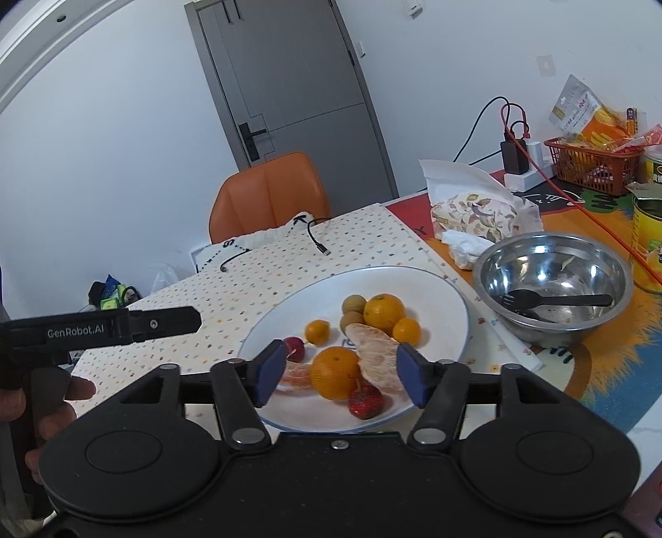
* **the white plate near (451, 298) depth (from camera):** 251 millimetres
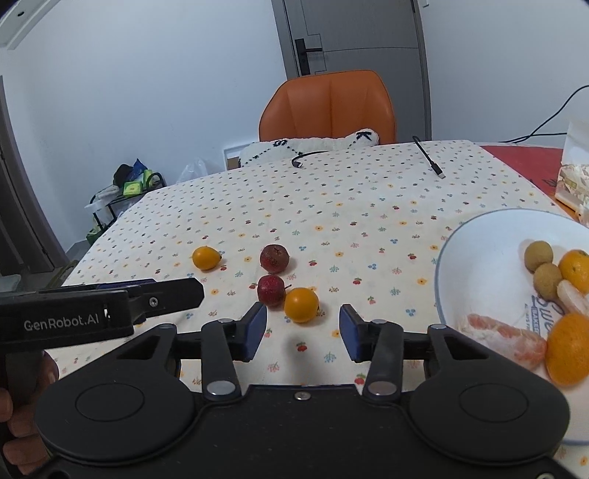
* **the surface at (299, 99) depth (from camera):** 862 millimetres
